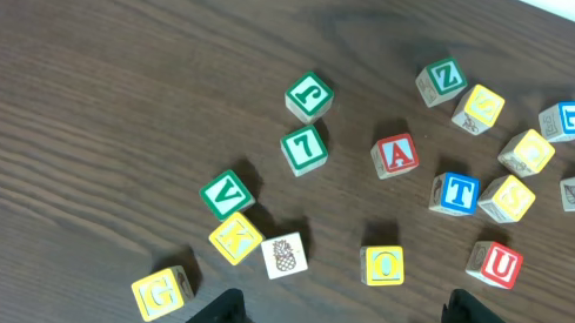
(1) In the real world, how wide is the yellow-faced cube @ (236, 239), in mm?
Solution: 30
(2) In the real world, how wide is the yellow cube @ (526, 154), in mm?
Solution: 38
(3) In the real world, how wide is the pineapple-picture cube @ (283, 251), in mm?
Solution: 30
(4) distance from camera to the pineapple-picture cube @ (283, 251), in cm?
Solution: 29.4
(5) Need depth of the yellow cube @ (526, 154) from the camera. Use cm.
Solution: 33.3
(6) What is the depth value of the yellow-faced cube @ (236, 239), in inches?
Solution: 11.5
